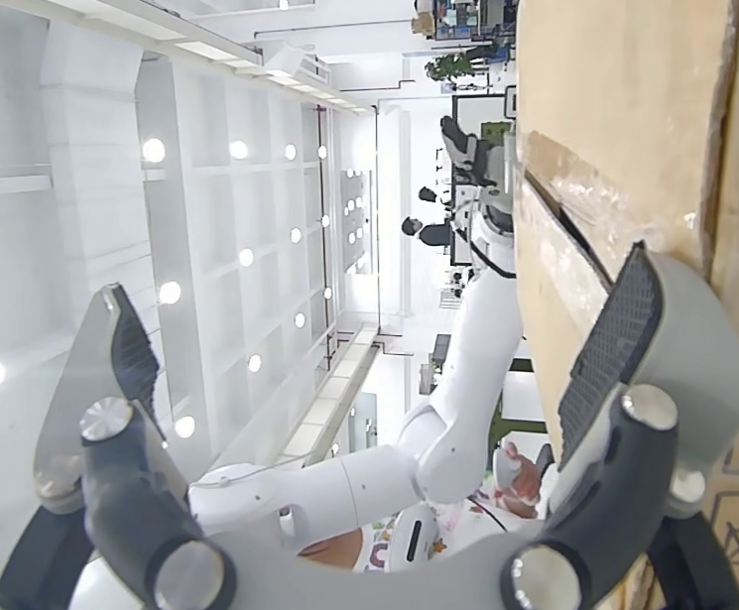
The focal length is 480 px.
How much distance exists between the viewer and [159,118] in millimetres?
4395

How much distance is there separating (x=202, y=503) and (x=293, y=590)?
0.560m

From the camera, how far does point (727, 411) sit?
7.1 centimetres

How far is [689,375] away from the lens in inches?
2.83

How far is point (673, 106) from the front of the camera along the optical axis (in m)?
0.086

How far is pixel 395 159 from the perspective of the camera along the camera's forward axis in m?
6.661

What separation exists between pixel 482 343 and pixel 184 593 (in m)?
0.507

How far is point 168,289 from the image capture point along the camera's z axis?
4.682m

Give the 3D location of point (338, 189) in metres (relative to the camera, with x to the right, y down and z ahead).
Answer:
(-0.517, -1.756, 7.019)

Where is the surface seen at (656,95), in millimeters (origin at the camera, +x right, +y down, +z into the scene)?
(58, -42, 88)

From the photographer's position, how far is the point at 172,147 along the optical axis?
442.1 cm

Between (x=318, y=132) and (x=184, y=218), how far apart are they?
124.08 inches

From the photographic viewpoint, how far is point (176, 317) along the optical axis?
4722 millimetres

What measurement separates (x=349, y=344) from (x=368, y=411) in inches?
40.63

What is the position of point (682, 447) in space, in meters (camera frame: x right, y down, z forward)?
(0.050, 0.023, 0.075)

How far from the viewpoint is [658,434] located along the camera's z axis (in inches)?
2.74
